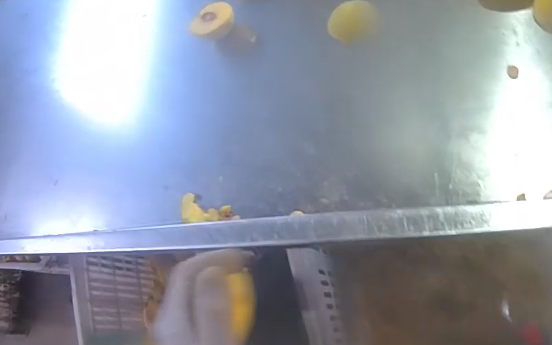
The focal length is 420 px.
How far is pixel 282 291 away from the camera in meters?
0.526

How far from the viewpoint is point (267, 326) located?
1.629 ft

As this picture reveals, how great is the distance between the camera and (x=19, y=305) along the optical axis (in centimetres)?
131.8

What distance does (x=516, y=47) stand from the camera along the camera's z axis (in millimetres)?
380

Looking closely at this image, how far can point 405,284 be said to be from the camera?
0.668m

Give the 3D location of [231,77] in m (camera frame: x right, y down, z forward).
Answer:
(-0.060, -0.122, 0.538)

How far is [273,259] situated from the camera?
0.552 meters

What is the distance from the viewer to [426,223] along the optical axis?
317 mm

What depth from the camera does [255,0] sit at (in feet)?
1.896

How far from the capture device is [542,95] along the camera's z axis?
352mm
